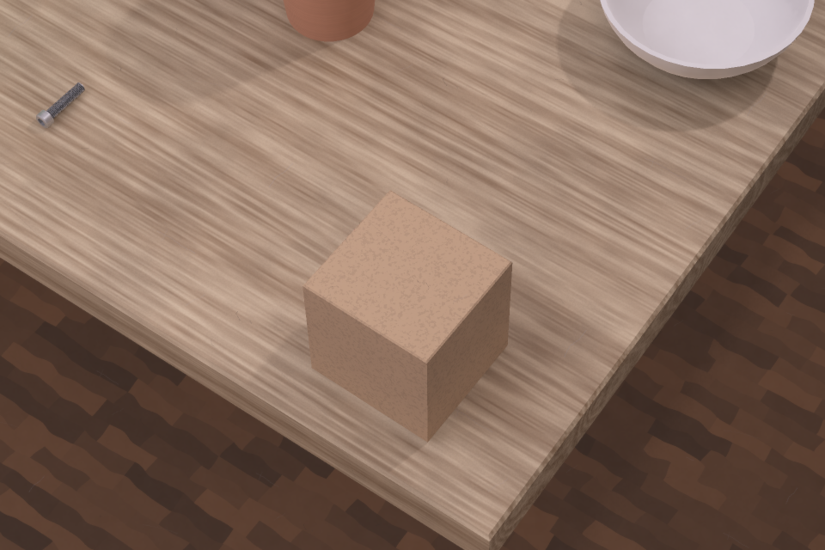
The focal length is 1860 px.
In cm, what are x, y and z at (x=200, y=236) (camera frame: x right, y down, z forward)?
(-11.1, -2.0, 98.0)

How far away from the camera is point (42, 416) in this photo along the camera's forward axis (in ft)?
5.70

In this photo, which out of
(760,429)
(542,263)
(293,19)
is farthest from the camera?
(760,429)

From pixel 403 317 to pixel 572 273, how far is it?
5.40 inches

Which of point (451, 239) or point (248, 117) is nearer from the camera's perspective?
point (451, 239)

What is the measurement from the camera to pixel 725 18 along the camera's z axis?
1.05m

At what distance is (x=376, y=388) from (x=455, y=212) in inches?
5.05

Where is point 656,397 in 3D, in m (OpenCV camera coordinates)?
(0.228, 0.114, 1.740)

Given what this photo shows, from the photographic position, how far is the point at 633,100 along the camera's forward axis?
40.41 inches

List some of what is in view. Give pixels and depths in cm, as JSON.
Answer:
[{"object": "bolt", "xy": [59, 106], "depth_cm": 102.1}]

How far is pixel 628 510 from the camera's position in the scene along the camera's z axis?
167.6 cm

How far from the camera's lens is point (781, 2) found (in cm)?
104.2

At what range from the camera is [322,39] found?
41.37 inches

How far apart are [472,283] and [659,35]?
250 mm

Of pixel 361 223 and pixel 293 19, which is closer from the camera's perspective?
pixel 361 223

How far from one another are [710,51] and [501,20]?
0.12m

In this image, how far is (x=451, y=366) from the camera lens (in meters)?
0.88

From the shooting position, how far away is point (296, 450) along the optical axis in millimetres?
1714
